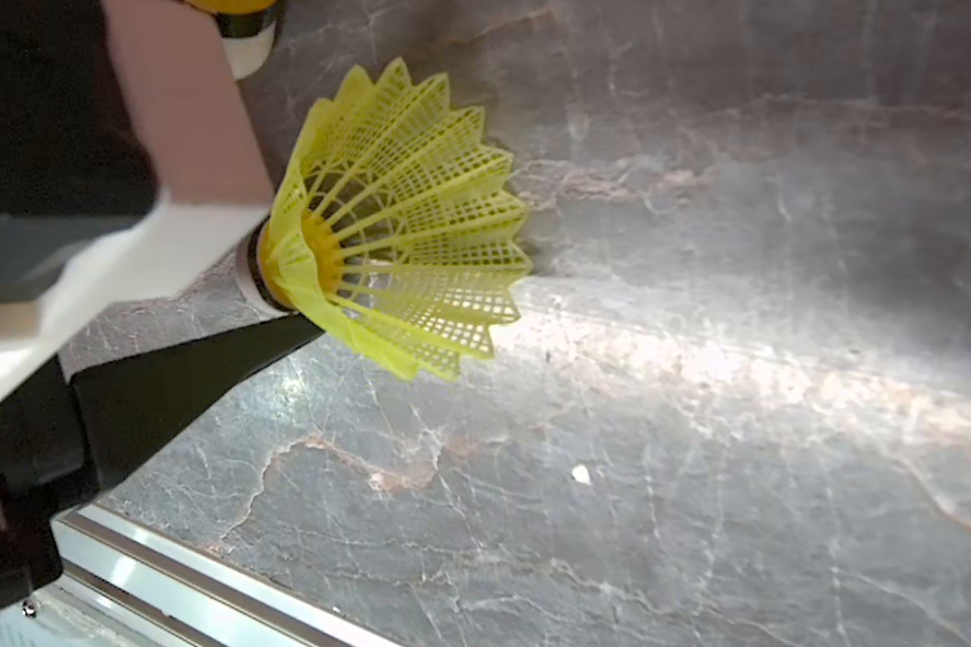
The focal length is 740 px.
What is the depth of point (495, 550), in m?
0.21
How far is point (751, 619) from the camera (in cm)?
17.9
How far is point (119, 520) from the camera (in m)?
0.32
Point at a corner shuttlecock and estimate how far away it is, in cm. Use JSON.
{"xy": [391, 255], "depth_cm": 17.5}
